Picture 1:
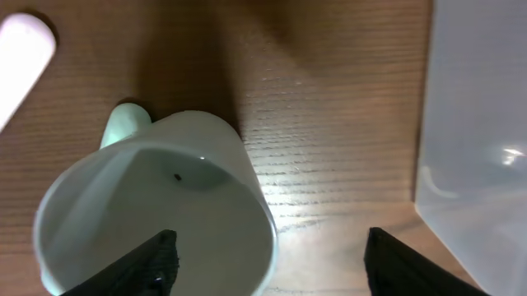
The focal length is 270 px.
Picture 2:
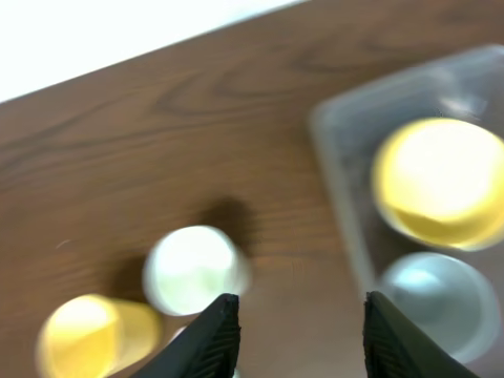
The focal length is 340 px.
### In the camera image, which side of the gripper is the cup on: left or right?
Right.

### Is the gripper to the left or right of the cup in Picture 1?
Right.

